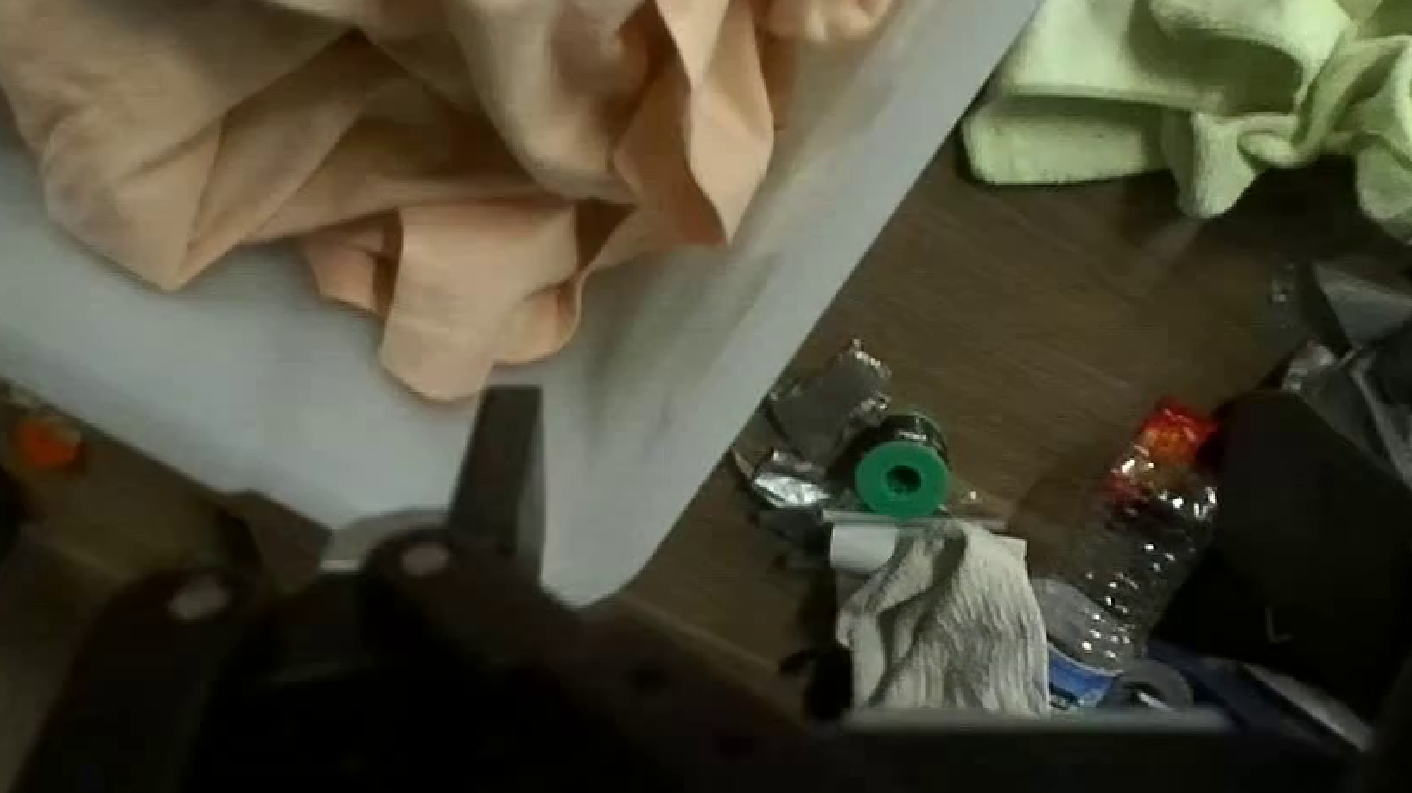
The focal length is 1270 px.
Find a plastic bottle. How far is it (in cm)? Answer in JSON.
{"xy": [1146, 531], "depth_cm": 66.0}
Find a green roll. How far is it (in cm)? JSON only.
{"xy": [899, 479], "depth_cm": 68.3}
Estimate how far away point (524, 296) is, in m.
0.35
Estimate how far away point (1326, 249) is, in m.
0.61
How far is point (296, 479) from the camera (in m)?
0.31
